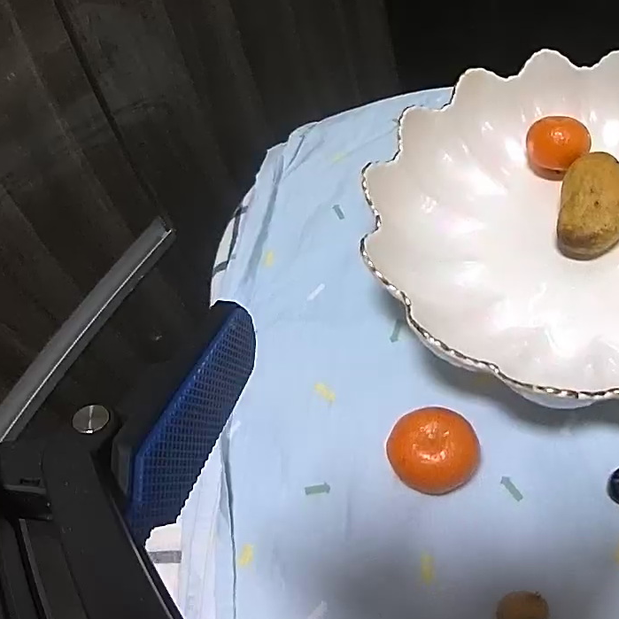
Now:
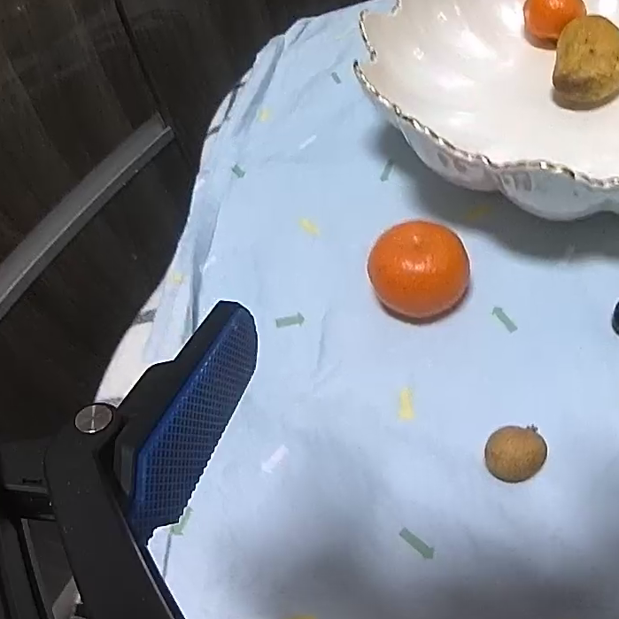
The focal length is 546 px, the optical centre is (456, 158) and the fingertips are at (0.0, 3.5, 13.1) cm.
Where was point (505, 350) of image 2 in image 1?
[512, 518]
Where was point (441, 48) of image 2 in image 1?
[445, 188]
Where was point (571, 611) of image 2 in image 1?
out of view
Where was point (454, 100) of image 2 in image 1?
[461, 250]
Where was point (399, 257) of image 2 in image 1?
[414, 446]
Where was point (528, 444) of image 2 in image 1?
[533, 605]
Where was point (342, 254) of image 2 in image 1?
[358, 423]
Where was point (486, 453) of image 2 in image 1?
[497, 613]
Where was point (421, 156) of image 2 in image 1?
[426, 344]
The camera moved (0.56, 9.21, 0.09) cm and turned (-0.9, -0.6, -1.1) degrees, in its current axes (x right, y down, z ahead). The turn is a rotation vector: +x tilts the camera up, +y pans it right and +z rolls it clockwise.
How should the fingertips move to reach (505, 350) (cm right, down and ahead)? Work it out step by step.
Match in image 1: (512, 518)
Lens distortion: too large to triangulate
Depth ≈ 23.0 cm
Right of the camera ≈ 2.2 cm
Down from the camera ≈ 8.4 cm
Offset = (right, down, depth) - fingertips = (2.2, 8.4, 23.0) - (0.0, 3.5, 13.1) = (2.2, 4.9, 9.9) cm
Between the fingers? no
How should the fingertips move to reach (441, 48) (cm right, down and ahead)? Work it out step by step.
Match in image 1: (445, 188)
Lens distortion: small
With the camera's turn undone = (445, 188) rotated by (0.9, 0.6, 1.1) degrees = (450, 179)
Parallax in y = 179 - 48 = 131 px
Pixels from centre = 179 - 158 = 21 px
Depth = (focal length · move down - pixels from centre · move ahead) / parallax = (546 · 9.21 - 21 · 0.09) / 131 = (5028.66 - 1.89) / 131 = 5026.77 / 131 = 38.4 cm
Right of the camera ≈ -1.0 cm
Down from the camera ≈ -7.9 cm
Offset = (right, down, depth) - fingertips = (-1.0, -7.9, 38.4) - (0.0, 3.5, 13.1) = (-1.0, -11.4, 25.3) cm
Between the fingers? no
